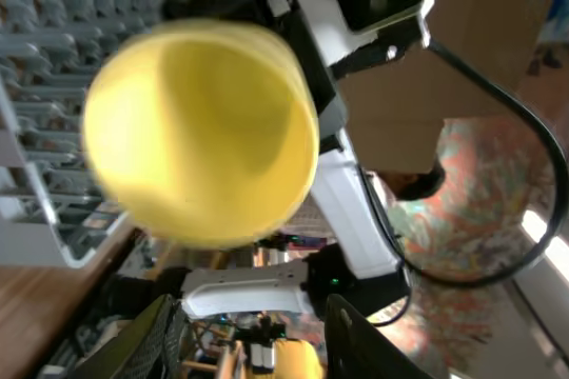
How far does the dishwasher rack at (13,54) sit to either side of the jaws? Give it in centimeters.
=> Around 21.6 cm to the left.
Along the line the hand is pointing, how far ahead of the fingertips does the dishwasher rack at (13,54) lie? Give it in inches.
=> 10.0 in or so.
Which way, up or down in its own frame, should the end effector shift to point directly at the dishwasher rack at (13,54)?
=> Move the gripper up.
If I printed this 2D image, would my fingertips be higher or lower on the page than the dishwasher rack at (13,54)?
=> The fingertips are lower in the 2D image.
